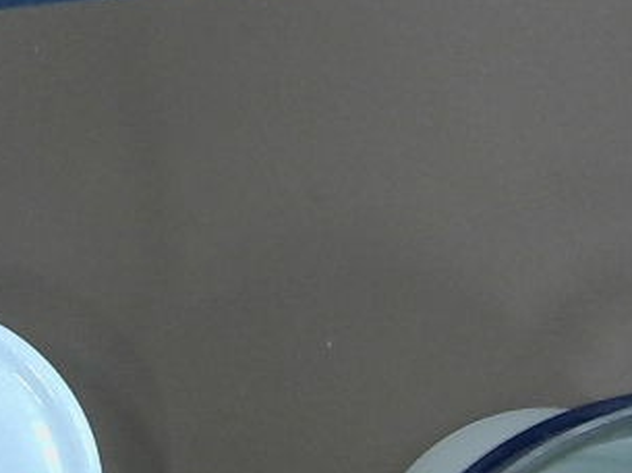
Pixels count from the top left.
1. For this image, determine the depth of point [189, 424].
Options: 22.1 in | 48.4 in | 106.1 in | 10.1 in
10.1 in
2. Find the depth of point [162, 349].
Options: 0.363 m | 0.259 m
0.259 m
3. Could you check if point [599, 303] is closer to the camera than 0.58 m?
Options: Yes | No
Yes
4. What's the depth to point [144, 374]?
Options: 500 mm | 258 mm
258 mm
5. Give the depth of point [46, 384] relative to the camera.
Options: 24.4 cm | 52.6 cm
24.4 cm
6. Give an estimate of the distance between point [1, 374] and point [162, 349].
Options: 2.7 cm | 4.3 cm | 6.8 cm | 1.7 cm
4.3 cm
